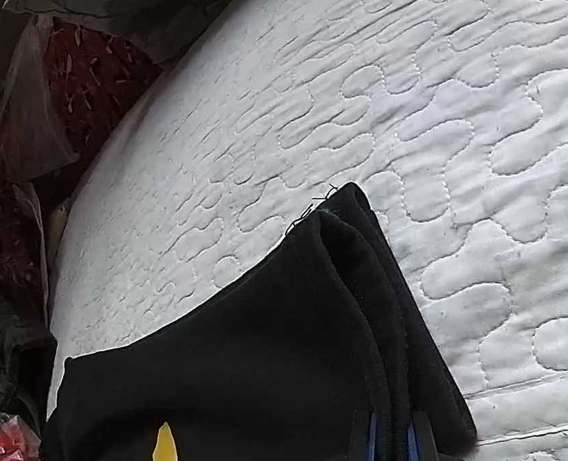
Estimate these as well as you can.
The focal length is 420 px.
(1) The surface at (372, 259) is less than 200 millimetres from camera, true? (Y/N)
Solution: Y
(2) Depth order question: does the surface at (561, 247) come after the surface at (174, 117) going away from the camera? (Y/N)
Solution: N
(3) Checking: how far is the surface at (566, 331) from my camera right now?
Solution: 92 millimetres
(4) Distance of the surface at (215, 29) from camera < 590 millimetres? (Y/N)
Solution: Y
(5) How far into the scene is the surface at (537, 350), counting from the camera?
Solution: 97 millimetres
